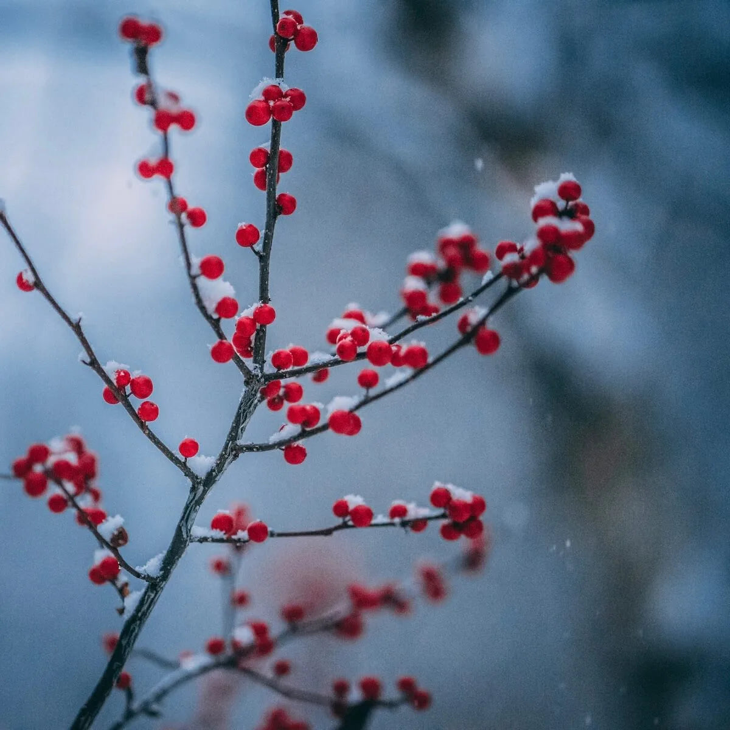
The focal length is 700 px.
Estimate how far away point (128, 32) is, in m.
0.196
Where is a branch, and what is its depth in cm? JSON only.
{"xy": [184, 243], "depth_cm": 21.2}
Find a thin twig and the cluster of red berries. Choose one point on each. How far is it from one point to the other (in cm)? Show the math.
Thin twig: pixel (388, 389), depth ≈ 23.8 cm
Cluster of red berries: pixel (550, 234), depth ≈ 21.5 cm
Offset in the image plane ≈ 6.9 cm
Depth offset = 23.8 - 21.5 = 2.3 cm
Straight-line distance = √(offset in the image plane² + depth offset²) = √(6.9² + 2.3²) = 7.3 cm
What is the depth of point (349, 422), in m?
0.249
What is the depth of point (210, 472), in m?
0.260
